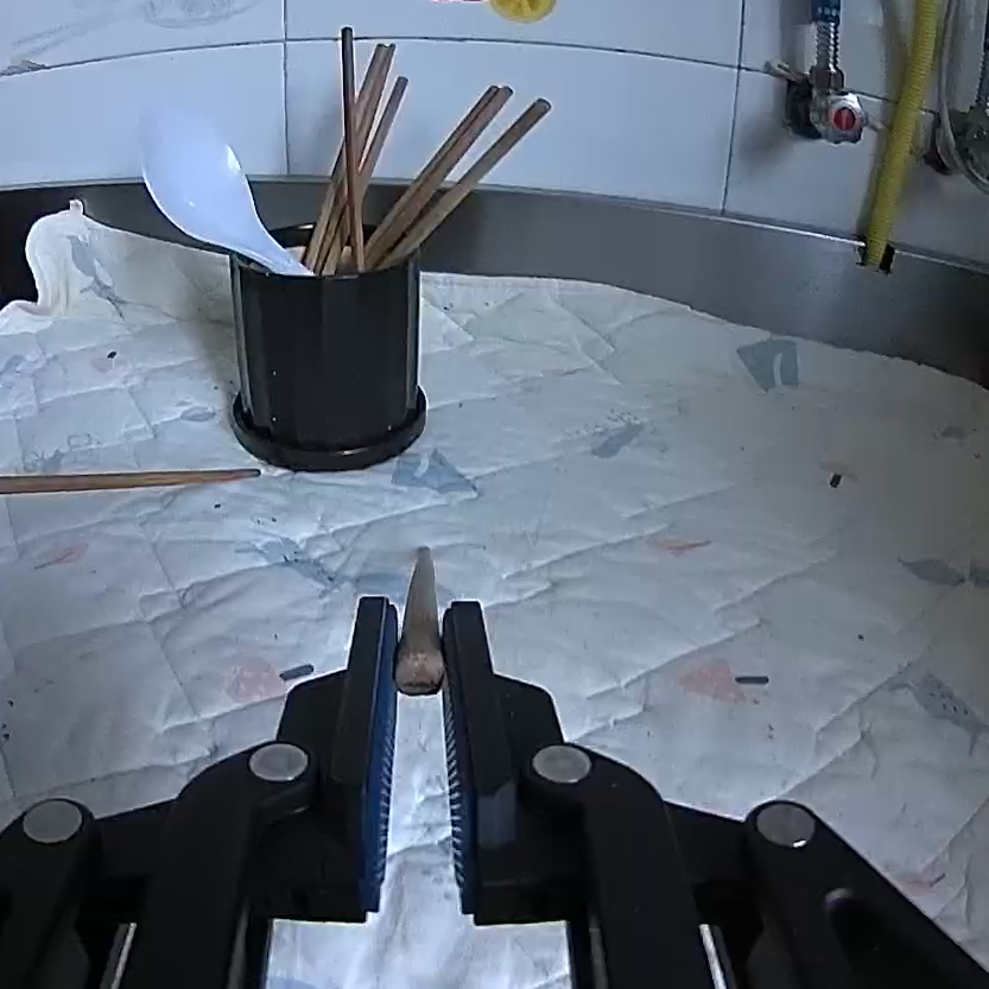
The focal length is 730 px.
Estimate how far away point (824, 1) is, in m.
0.355
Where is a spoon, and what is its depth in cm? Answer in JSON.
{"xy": [194, 176], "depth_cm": 35.5}
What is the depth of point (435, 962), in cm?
16.6
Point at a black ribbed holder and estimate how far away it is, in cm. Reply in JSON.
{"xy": [325, 348], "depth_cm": 35.6}
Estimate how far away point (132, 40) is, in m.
0.496
